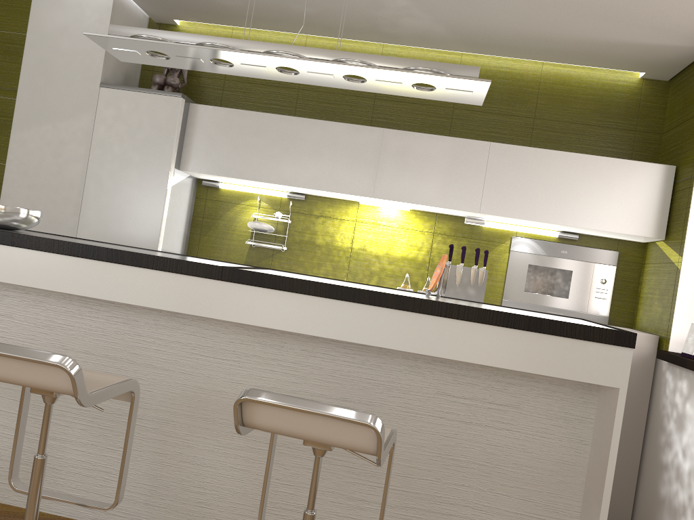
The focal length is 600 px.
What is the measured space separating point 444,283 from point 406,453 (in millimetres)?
1606

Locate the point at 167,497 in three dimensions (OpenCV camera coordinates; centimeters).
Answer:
(-73, 96, 243)

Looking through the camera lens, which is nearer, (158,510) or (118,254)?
(118,254)

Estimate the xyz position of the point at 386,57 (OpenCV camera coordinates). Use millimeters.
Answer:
(162, -825, 2452)

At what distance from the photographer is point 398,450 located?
233 centimetres

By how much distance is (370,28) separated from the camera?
3.69m

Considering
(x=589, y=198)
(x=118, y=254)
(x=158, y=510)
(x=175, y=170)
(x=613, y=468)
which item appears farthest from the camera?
(x=175, y=170)

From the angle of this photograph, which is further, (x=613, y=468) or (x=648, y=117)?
(x=648, y=117)

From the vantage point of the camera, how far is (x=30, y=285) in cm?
230

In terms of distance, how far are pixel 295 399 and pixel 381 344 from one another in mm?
661

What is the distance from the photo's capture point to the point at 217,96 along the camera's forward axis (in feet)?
13.5

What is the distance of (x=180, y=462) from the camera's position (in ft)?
7.97

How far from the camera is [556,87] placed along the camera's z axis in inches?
152

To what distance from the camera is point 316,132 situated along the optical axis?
12.1 ft

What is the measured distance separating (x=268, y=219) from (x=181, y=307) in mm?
1807

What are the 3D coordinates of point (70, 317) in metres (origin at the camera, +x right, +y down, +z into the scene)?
(-1.15, 0.24, 2.50)

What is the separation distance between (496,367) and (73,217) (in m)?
2.76

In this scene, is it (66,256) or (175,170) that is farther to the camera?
(175,170)

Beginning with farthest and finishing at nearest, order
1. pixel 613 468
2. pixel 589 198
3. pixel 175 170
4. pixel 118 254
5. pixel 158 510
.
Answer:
pixel 175 170 → pixel 589 198 → pixel 158 510 → pixel 118 254 → pixel 613 468

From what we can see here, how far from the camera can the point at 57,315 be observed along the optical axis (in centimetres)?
250

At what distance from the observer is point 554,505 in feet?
7.42

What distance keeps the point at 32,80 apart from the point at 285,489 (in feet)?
9.90

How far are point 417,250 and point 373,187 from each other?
57 cm
